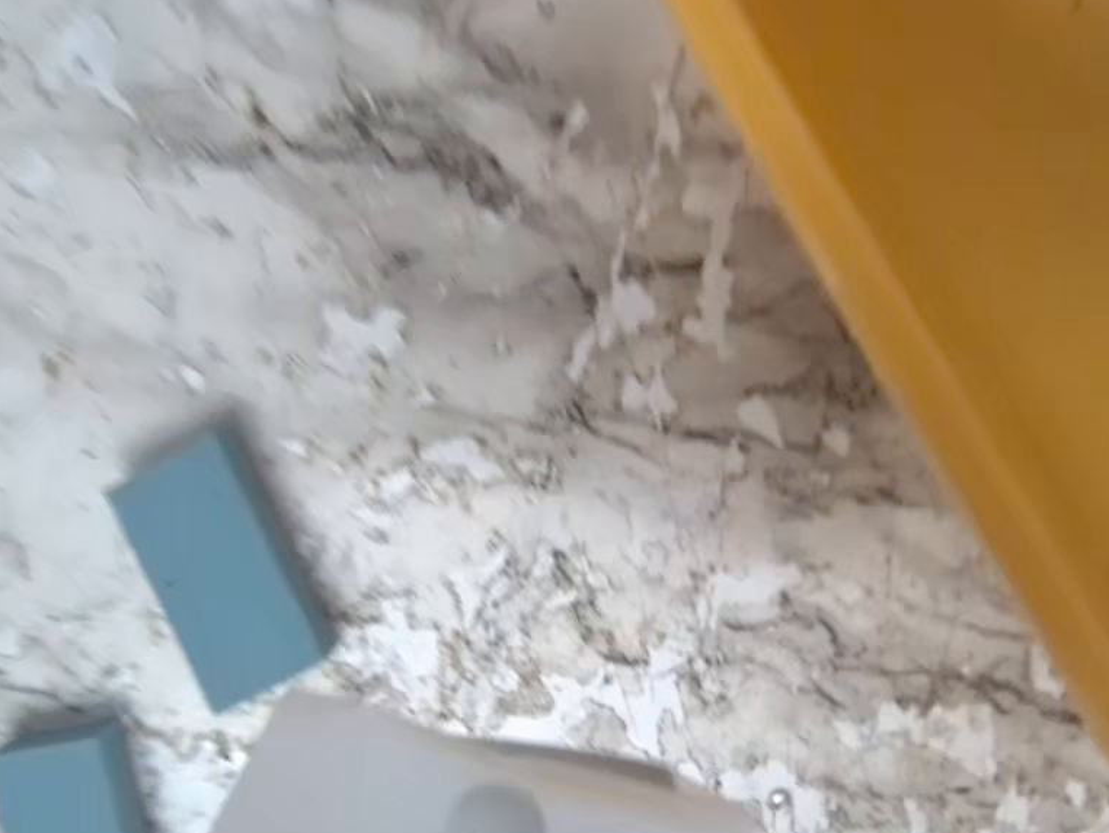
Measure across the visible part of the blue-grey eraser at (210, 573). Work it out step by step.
Physical size ≈ 2.6 cm
Edges: (161, 598), (286, 536)
Size in pixels = sqrt((286 - 161)^2 + (598 - 536)^2) = 140 px
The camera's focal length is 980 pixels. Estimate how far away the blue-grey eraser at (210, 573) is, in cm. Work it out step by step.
Distance = focal length * physical size / size in pixels = 980 * 2.6 / 140 = 18.2 cm
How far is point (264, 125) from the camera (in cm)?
17.6
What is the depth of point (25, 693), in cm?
19.4
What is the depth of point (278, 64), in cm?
17.4
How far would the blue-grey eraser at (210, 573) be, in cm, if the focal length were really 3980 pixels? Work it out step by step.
Distance = focal length * physical size / size in pixels = 3980 * 2.6 / 140 = 73.9 cm
